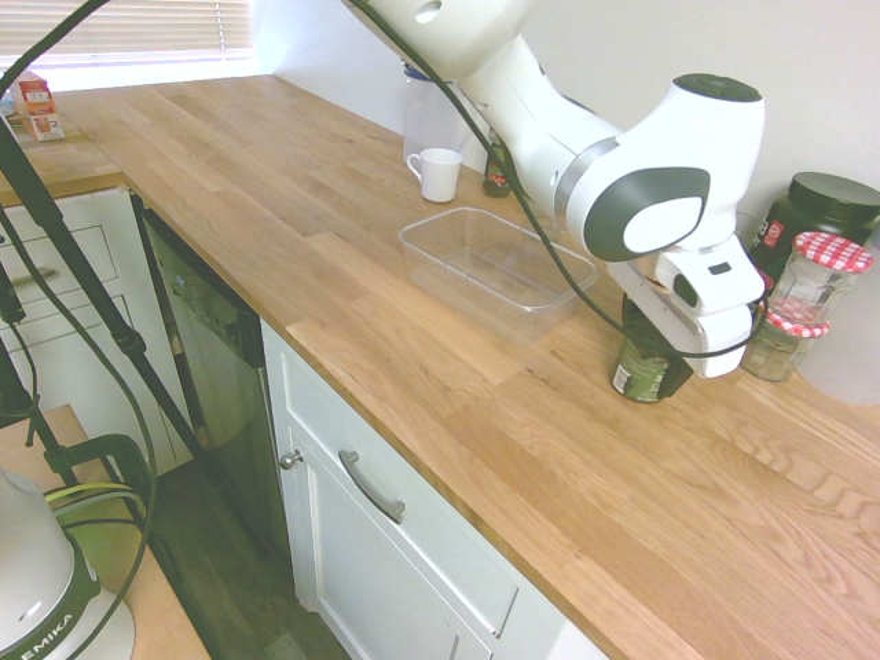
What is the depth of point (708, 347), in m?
0.493
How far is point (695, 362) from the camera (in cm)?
52.8
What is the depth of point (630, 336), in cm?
66.2
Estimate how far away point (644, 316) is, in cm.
64.5
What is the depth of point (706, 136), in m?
0.407
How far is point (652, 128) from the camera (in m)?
0.413
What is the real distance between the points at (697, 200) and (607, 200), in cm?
7.3
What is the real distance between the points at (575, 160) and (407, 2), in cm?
21.2
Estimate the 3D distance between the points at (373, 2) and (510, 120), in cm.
20.7
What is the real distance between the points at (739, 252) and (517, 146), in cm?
22.4
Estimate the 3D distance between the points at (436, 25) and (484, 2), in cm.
2.6
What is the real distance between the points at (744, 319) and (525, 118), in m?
0.265
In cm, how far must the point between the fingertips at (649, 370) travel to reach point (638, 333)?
4.7
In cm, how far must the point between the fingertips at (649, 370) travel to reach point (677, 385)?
5.5
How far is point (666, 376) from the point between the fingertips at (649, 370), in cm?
5.6
